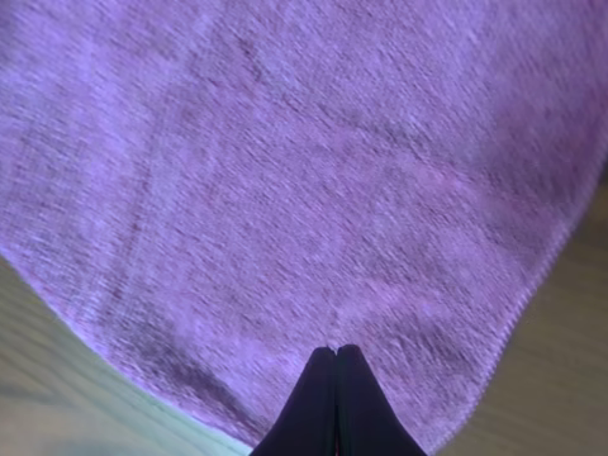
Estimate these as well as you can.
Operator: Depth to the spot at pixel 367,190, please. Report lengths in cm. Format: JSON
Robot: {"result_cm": 16.7}
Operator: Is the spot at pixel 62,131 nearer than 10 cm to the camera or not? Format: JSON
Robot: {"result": false}
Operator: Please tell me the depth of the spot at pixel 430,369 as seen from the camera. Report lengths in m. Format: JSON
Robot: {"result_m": 0.171}
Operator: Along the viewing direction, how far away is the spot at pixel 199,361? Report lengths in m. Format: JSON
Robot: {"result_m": 0.205}
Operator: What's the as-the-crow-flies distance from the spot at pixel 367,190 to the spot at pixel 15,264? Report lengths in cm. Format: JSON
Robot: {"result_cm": 19.6}
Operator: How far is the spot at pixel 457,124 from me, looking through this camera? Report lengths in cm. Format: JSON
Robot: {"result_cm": 15.2}
